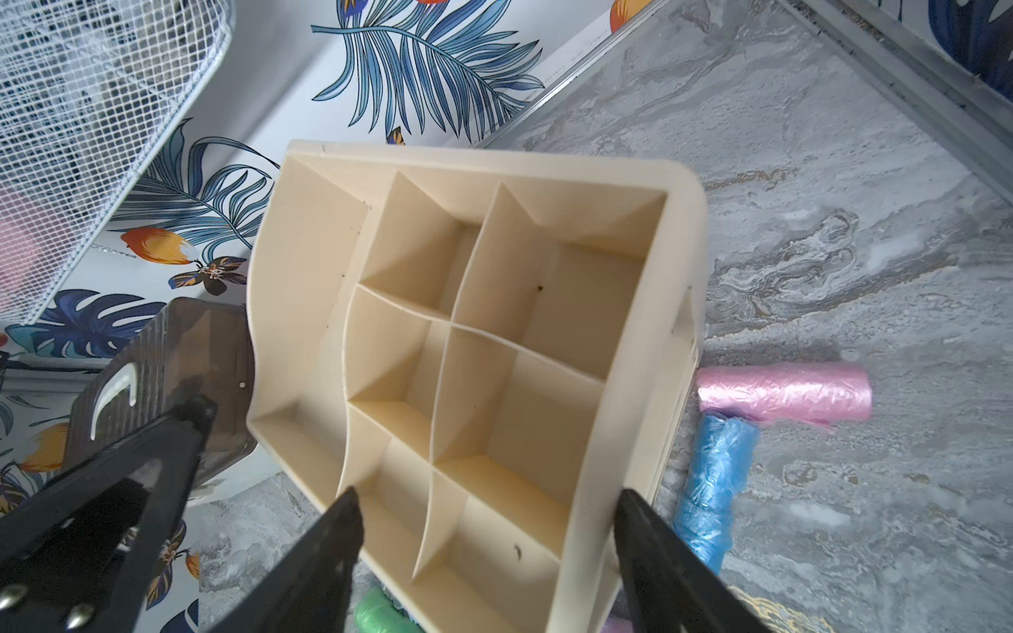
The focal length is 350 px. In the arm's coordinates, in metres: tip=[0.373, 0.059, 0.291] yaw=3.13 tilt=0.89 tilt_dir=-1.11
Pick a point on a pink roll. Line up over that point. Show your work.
Pink roll: pixel (818, 394)
Spot straight below the gripper: (642, 453)
Offset right in the image ≈ 0.127 m
Offset up in the image ≈ 0.043 m
Image right, in the arm's axes = (cos(yaw), sin(yaw)) = (cos(3.13), sin(3.13)) = (-1.000, 0.012)
Image up, in the arm's axes = (-sin(yaw), cos(yaw)) = (-0.012, -1.000)
Move = offset right × image right + offset up × image up = 0.127 × (-1.000, 0.012) + 0.043 × (-0.012, -1.000) = (-0.128, -0.041) m
Target = tip + move = (0.373, 0.059) + (-0.128, -0.041) = (0.245, 0.018) m
Distance to move = √((-0.128)² + (-0.041)²) = 0.134 m
Lined up before the move (within 0.02 m)? 0.134 ≥ 0.02, so no
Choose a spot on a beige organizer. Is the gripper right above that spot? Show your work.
Beige organizer: pixel (476, 293)
Spot straight below the gripper: (642, 453)
Offset right in the image ≈ -0.013 m
Offset up in the image ≈ 0.063 m
Image right, in the arm's axes = (cos(yaw), sin(yaw)) = (cos(3.13), sin(3.13)) = (-1.000, 0.012)
Image up, in the arm's axes = (-sin(yaw), cos(yaw)) = (-0.012, -1.000)
Move = offset right × image right + offset up × image up = -0.013 × (-1.000, 0.012) + 0.063 × (-0.012, -1.000) = (0.012, -0.063) m
Target = tip + move = (0.373, 0.059) + (0.012, -0.063) = (0.385, -0.004) m
Distance to move = √(0.012² + (-0.063)²) = 0.064 m
Lined up (within 0.02 m)? 0.064 ≥ 0.02, so no
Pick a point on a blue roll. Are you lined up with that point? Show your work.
Blue roll: pixel (726, 438)
Spot straight below the gripper: (642, 453)
Offset right in the image ≈ 0.066 m
Offset up in the image ≈ 0.015 m
Image right, in the arm's axes = (cos(yaw), sin(yaw)) = (cos(3.13), sin(3.13)) = (-1.000, 0.012)
Image up, in the arm's axes = (-sin(yaw), cos(yaw)) = (-0.012, -1.000)
Move = offset right × image right + offset up × image up = 0.066 × (-1.000, 0.012) + 0.015 × (-0.012, -1.000) = (-0.066, -0.014) m
Target = tip + move = (0.373, 0.059) + (-0.066, -0.014) = (0.307, 0.045) m
Distance to move = √((-0.066)² + (-0.014)²) = 0.067 m
Lined up (within 0.02 m)? 0.067 ≥ 0.02, so no
